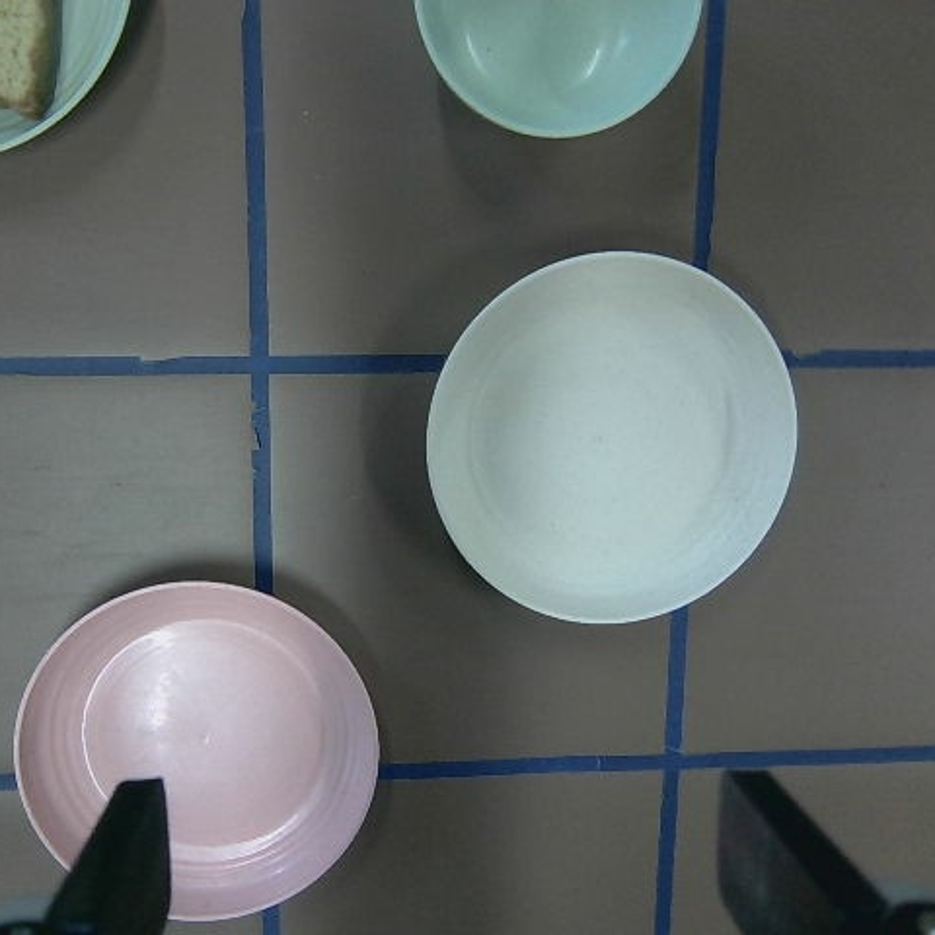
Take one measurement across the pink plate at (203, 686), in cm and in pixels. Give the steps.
Real size ≈ 20.7 cm
Opposite edges: (38, 669), (359, 824)
Apparent size = √((359 - 38)² + (824 - 669)²) = 356 px
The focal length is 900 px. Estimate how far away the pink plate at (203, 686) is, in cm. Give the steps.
Depth = focal length × real size / apparent size = 900 × 20.7 / 356 = 52.3 cm
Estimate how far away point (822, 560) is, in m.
0.531
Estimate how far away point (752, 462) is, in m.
0.504
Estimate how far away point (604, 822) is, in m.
0.555
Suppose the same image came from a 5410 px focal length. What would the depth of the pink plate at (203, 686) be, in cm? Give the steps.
Depth = focal length × real size / apparent size = 5410 × 20.7 / 356 = 314.6 cm
